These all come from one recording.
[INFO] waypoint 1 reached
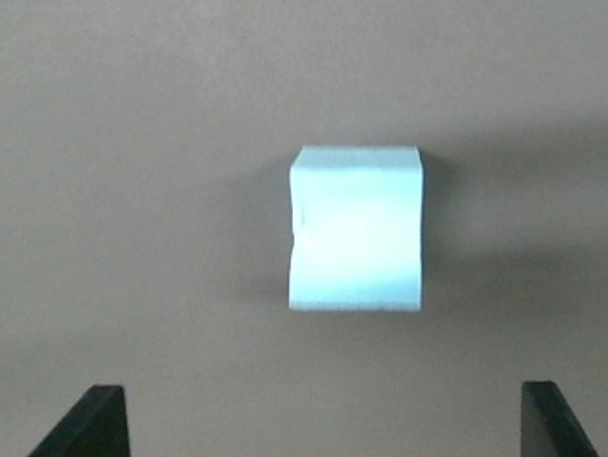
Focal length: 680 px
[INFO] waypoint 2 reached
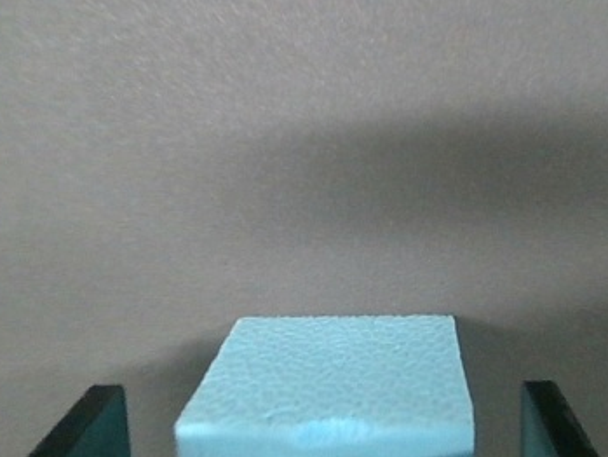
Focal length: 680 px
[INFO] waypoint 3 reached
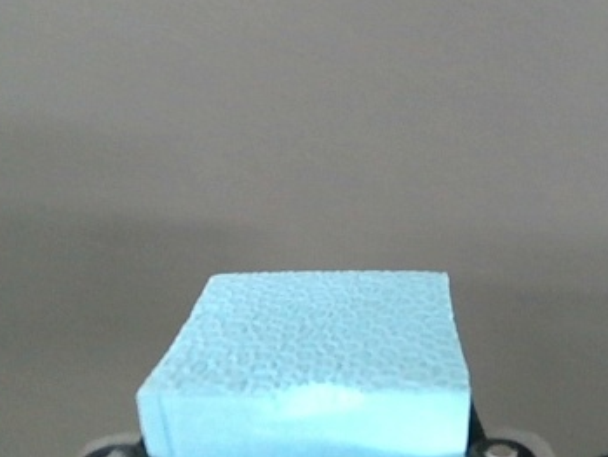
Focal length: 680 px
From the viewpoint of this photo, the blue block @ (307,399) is 12.0 centimetres away.
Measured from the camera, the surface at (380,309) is 14.7 centimetres away.
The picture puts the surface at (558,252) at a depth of 30.3 centimetres.
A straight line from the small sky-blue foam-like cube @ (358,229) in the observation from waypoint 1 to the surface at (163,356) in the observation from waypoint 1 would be 14.5 centimetres long.
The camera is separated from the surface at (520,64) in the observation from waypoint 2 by 15.9 centimetres.
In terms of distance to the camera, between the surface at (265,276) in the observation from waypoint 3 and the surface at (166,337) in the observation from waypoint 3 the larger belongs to the surface at (166,337) in the observation from waypoint 3.
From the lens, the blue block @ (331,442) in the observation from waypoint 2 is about 12.6 centimetres away.
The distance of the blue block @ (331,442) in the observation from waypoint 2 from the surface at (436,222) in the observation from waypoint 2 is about 6.7 centimetres.
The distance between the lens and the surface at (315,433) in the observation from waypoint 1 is 37.4 centimetres.
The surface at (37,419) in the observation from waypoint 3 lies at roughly 36.4 centimetres from the camera.
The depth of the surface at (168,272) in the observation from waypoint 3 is 33.4 centimetres.
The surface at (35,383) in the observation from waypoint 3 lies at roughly 35.9 centimetres from the camera.
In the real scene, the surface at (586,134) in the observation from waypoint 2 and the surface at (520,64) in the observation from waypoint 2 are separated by 2.4 centimetres, point to point.
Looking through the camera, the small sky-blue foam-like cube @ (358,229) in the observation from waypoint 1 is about 28.7 centimetres away.
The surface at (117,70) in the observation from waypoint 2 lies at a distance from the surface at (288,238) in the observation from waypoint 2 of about 6.1 centimetres.
